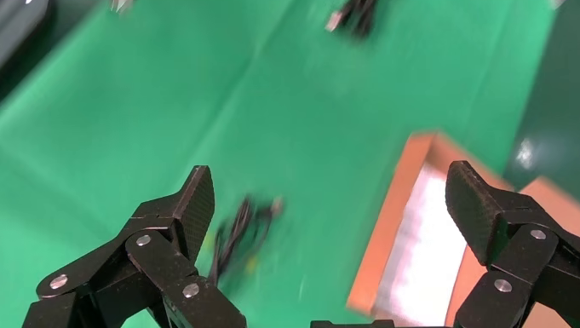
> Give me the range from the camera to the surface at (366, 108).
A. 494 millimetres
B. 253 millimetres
A
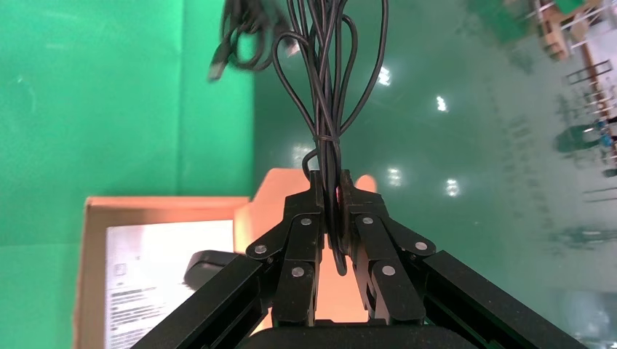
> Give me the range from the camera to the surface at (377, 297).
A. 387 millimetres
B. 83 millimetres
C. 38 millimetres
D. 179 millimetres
B
